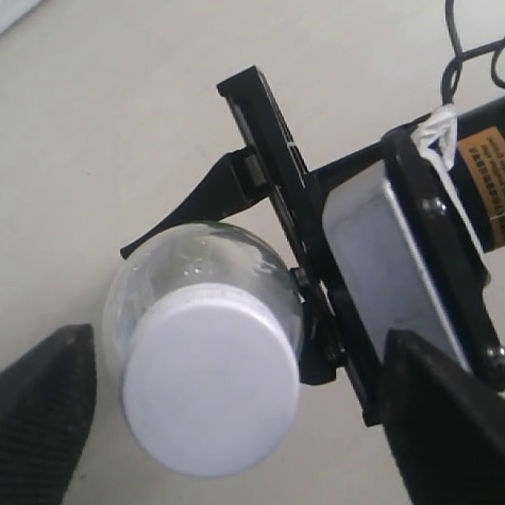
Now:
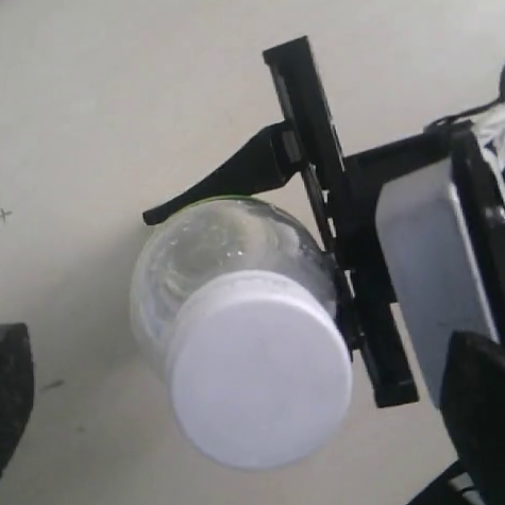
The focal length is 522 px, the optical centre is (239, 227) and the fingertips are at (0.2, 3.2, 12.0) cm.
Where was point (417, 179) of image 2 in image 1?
[357, 181]
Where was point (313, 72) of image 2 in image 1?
[265, 98]
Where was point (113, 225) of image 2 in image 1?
[95, 269]
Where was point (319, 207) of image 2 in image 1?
[290, 229]
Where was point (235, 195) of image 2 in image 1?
[202, 220]
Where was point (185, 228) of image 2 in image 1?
[147, 253]
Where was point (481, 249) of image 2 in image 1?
[423, 242]
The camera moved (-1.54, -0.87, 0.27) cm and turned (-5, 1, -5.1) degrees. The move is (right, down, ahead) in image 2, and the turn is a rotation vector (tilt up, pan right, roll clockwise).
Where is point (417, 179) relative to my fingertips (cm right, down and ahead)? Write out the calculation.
In image 1: (357, 181)
Lens distortion: small
Corrected for the turn = (357, 181) rotated by (5, -1, 5.1) degrees = (354, 145)
Shift in x = 354 - 417 = -63 px
Pixels from centre = 354 - 239 = 115 px
Depth = (focal length · move right - pixels from centre · move ahead) / shift = (522 · (-1.54) - 115 · 0.27) / (-63) = (-803.88 - 31.05) / (-63) = -834.93 / (-63) = 13.3 cm
Right of the camera = (x - centre x) · depth / focal length = (417 - 239) · 13.3 / 522 = 4.5 cm
Down from the camera = (y - centre y) · depth / focal length = (179 - 227) · 13.3 / 522 = -1.2 cm
Offset = (right, down, depth) - fingertips = (4.5, -1.2, 13.3) - (0.2, 3.2, 12.0) = (4.3, -4.4, 1.3) cm
Would closing now pinch that exact spot? no
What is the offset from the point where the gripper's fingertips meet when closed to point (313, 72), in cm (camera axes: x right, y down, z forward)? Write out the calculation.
In image 1: (265, 98)
Lens distortion: small
Corrected for the turn = (265, 98) rotated by (5, -1, 5.1) degrees = (270, 51)
Shift in x = 270 - 313 = -43 px
Pixels from centre = 270 - 239 = 31 px
Depth = (focal length · move right - pixels from centre · move ahead) / shift = (522 · (-1.54) - 31 · 0.27) / (-43) = (-803.88 - 8.37) / (-43) = -812.25 / (-43) = 18.9 cm
Right of the camera = (x - centre x) · depth / focal length = (313 - 239) · 18.9 / 522 = 2.7 cm
Down from the camera = (y - centre y) · depth / focal length = (72 - 227) · 18.9 / 522 = -5.6 cm
Offset = (right, down, depth) - fingertips = (2.7, -5.6, 18.9) - (0.2, 3.2, 12.0) = (2.5, -8.8, 6.9) cm
Would closing now pinch that exact spot? no
